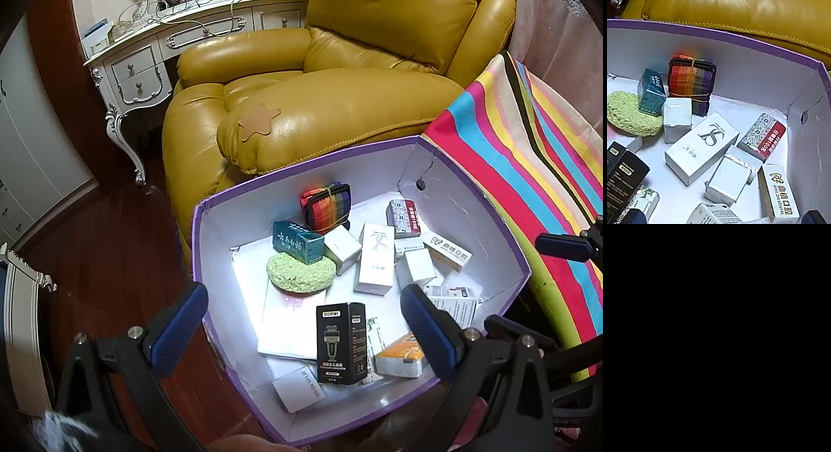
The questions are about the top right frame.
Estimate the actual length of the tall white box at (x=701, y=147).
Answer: about 8.5 cm
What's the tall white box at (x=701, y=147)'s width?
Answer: about 4.5 cm
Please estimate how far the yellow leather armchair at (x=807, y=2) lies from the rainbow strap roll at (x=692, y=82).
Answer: about 17.2 cm
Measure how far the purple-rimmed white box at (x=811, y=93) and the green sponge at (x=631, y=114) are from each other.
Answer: about 20.8 cm
